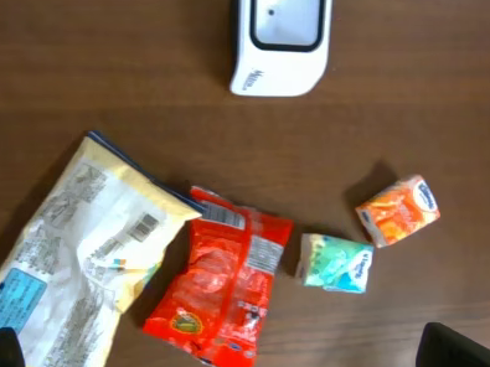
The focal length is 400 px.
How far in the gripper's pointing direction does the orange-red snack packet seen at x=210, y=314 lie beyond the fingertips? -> 22.0 cm
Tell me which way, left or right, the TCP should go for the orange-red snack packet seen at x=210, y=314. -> left
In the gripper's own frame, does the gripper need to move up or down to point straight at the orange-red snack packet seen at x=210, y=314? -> down
